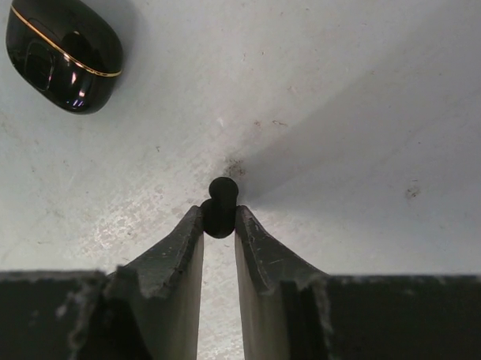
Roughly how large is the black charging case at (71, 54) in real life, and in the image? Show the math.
Physical size ≈ 5.1 cm
Opposite edges: (10, 9), (113, 86)
Apparent size = √((113 - 10)² + (86 - 9)²) = 129 px
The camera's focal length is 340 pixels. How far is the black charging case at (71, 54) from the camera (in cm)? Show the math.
Distance = focal length · physical size / apparent size = 340 · 5.1 / 129 = 13.4 cm
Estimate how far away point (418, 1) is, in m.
0.104
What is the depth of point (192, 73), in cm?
14.2
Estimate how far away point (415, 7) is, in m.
0.105
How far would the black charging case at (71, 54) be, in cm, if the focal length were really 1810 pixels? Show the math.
Distance = focal length · physical size / apparent size = 1810 · 5.1 / 129 = 71.6 cm
